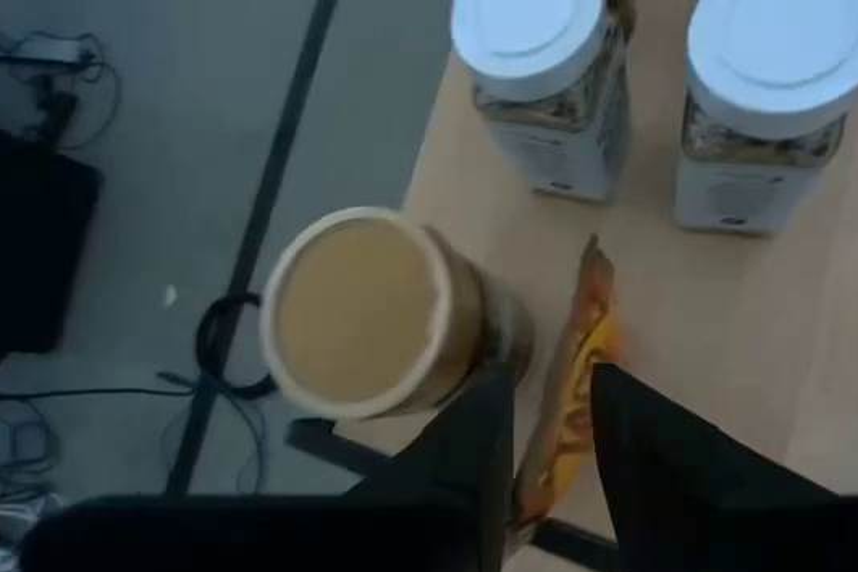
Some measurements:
How should I move, left or right, to get my gripper in line with the tan-topped jar at column 365, row 315?
=> left
How far forward is the tan-topped jar at column 365, row 315, measured from the fingertips along where the gripper points, in cm?
=> 3.2
In the gripper's frame of reference, is the tan-topped jar at column 365, row 315 up or down from the jaws' axis, and how much, in cm?
=> up by 0.3
